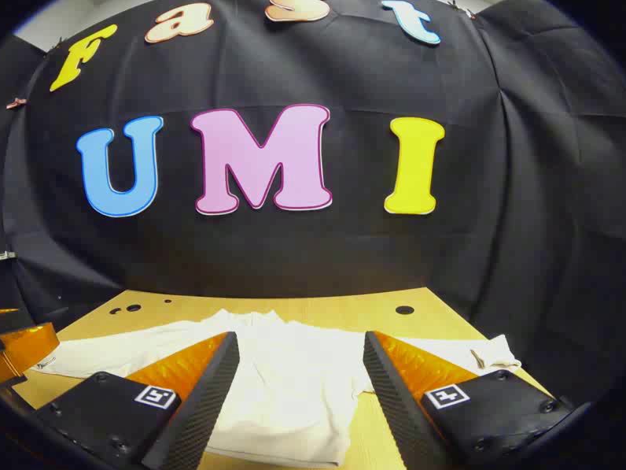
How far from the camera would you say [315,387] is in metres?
0.36

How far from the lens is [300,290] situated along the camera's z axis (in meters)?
0.75

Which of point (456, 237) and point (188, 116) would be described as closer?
point (188, 116)

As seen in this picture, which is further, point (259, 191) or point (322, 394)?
point (259, 191)

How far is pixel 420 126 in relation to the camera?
0.60 m

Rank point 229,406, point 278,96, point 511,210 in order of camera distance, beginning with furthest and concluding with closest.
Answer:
point 511,210
point 278,96
point 229,406

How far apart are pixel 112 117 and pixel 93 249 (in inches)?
18.83

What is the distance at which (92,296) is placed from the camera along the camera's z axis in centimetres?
63.5

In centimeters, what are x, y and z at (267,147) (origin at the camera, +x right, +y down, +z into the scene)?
(-10.9, -24.3, 57.9)

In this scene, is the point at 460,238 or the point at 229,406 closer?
the point at 229,406

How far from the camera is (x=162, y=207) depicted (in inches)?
23.49

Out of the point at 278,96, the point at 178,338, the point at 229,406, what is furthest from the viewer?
the point at 278,96

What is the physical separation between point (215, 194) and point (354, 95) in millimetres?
467

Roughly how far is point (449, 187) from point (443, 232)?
15.8 cm

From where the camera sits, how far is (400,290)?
0.76m

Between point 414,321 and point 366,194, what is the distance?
1.297 feet

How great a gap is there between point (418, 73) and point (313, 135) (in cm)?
40.0

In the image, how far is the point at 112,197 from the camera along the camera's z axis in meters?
0.54

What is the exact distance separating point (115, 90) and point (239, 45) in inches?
15.01

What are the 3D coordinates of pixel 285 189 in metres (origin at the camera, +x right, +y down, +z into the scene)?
(-0.070, -0.130, 0.621)

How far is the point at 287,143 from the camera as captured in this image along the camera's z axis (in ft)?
1.91

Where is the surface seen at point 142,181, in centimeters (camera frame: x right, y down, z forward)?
(-45.3, -15.9, 54.8)

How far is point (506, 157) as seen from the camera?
2.085 ft
